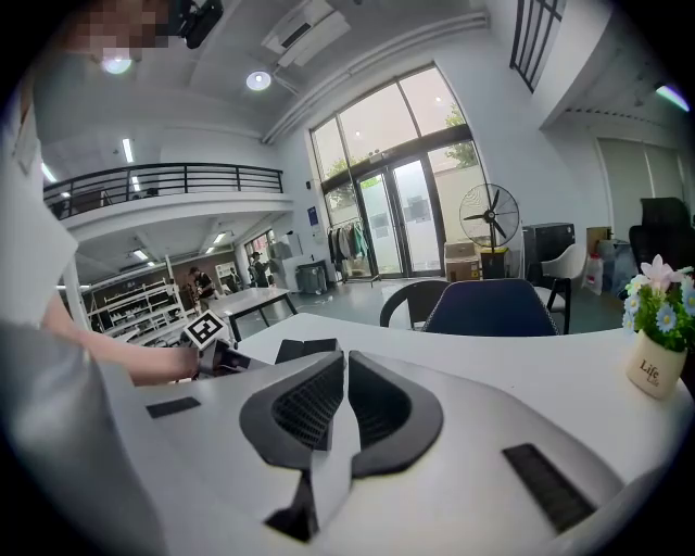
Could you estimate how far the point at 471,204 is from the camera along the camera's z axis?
1701mm

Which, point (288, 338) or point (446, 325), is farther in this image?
point (288, 338)

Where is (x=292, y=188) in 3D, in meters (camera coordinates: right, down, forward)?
(-1.563, -2.355, 4.214)

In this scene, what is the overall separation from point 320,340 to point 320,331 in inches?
10.22

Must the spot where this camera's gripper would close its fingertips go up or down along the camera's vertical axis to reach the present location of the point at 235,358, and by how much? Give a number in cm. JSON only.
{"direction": "down", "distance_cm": 9.4}

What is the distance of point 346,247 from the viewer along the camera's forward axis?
344.6cm

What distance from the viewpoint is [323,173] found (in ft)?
12.82

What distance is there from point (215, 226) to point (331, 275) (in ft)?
11.94

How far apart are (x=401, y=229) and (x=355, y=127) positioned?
266.4cm

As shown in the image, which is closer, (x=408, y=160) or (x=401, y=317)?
(x=401, y=317)

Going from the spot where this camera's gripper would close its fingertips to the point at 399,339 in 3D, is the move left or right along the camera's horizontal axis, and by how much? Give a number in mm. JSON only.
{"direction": "right", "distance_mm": 144}

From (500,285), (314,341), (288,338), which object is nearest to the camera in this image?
(314,341)

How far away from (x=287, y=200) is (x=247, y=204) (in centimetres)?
116.5

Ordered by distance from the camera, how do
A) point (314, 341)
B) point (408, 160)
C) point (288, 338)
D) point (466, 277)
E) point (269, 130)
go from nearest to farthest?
point (314, 341) < point (288, 338) < point (466, 277) < point (408, 160) < point (269, 130)

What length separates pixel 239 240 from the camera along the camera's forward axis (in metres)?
5.32

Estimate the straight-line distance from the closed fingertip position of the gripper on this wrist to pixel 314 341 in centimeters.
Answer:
22.3

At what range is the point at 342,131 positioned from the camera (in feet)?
10.75

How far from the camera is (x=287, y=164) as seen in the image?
411.5cm

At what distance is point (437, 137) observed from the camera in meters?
2.27

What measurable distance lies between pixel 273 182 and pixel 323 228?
2157 millimetres

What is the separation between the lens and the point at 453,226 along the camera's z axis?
2.64 meters

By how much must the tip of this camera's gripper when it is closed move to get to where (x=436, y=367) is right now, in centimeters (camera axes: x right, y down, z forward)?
(18.7, 14.3, 17.7)

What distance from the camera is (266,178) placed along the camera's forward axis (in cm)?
399.9

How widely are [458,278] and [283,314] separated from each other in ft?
10.30

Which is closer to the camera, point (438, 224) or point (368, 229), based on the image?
point (438, 224)

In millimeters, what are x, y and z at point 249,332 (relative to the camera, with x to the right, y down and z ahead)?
(-1696, 1053, 2470)

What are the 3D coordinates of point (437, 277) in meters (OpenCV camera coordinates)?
(1.749, 0.115, 2.982)
